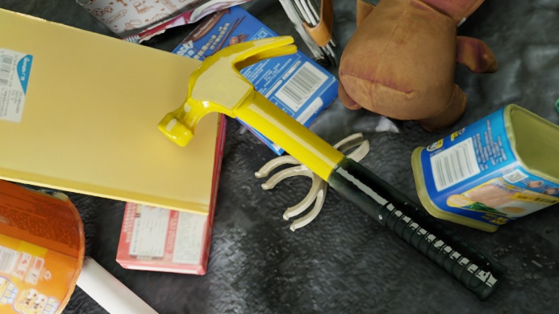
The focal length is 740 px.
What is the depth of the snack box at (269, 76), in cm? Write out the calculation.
Edges: (204, 20), (311, 123)
Physical span ≈ 13.9 cm
Apparent span = √((311 − 204)² + (123 − 20)²) = 149 px
Distance from the camera = focal length × physical span ÷ apparent span = 740 × 13.9 ÷ 149 = 69.0 cm
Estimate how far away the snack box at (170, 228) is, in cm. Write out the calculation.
Edges: (220, 116), (198, 275)
Physical span ≈ 14.4 cm
Apparent span = √((220 − 198)² + (275 − 116)²) = 161 px
Distance from the camera = focal length × physical span ÷ apparent span = 740 × 14.4 ÷ 161 = 66.2 cm
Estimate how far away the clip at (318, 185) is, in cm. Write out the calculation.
Edges: (271, 189), (356, 133)
Physical span ≈ 8.8 cm
Apparent span = √((356 − 271)² + (189 − 133)²) = 102 px
Distance from the camera = focal length × physical span ÷ apparent span = 740 × 8.8 ÷ 102 = 63.8 cm
